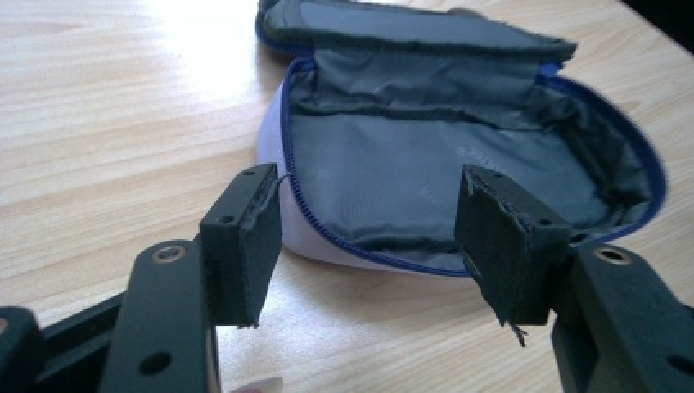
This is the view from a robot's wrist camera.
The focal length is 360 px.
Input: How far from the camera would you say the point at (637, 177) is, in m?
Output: 0.202 meters
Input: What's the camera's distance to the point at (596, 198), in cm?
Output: 21.9 centimeters
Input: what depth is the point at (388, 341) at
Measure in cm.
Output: 16.0 centimeters
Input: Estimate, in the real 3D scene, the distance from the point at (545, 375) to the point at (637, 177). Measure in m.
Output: 0.125 meters
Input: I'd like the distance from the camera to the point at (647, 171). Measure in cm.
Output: 19.9 centimeters
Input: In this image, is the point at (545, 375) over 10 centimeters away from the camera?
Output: yes
